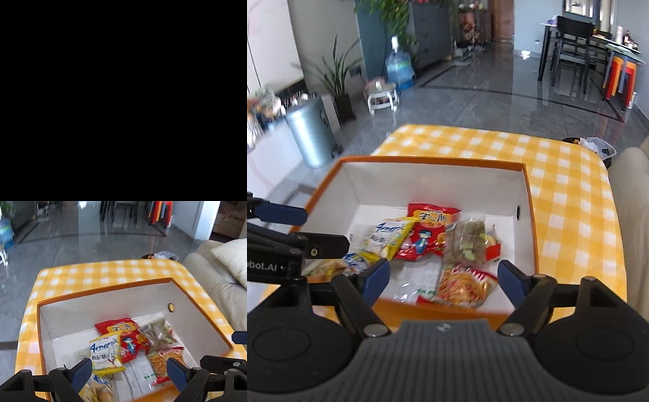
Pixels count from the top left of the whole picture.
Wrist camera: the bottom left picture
Query: Which object lies further away from the lens, the spot at (145, 218) or the orange box seen at (206, 318)?
A. the spot at (145, 218)
B. the orange box seen at (206, 318)
Result: A. the spot at (145, 218)
Query: What depth would a depth sensor at the camera report for the spot at (33, 254)?
A. 1.58 metres
B. 0.98 metres
C. 4.10 metres
D. 2.55 metres
Result: A. 1.58 metres
Query: Depth reading at the spot at (169, 235)?
A. 1.46 metres
B. 3.79 metres
C. 2.35 metres
D. 0.91 metres
Result: C. 2.35 metres
Query: For this image, determine the depth of the spot at (209, 213).
A. 1.85 metres
B. 0.84 metres
C. 0.38 metres
D. 0.17 metres
Result: A. 1.85 metres
Query: Okay, the spot at (88, 399) versus the spot at (35, 224): which one's closer to the camera?
A. the spot at (88, 399)
B. the spot at (35, 224)
Result: A. the spot at (88, 399)
